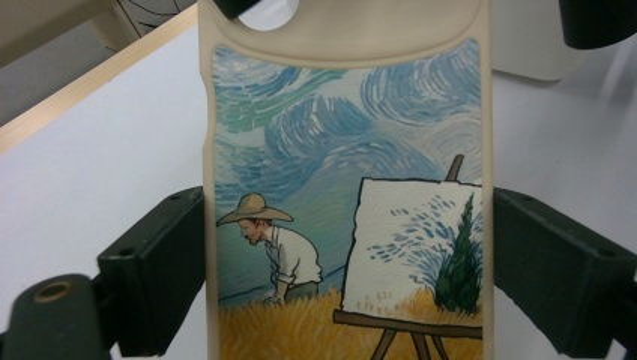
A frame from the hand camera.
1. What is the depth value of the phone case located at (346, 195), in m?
approximately 0.088 metres
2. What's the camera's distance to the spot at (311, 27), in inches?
approximately 3.6 inches
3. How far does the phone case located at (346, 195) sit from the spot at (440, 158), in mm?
approximately 28 millimetres
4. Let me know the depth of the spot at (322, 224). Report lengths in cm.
approximately 8.8 centimetres
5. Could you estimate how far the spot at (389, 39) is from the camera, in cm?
approximately 9.1 centimetres
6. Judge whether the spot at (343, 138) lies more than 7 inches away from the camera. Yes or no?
no
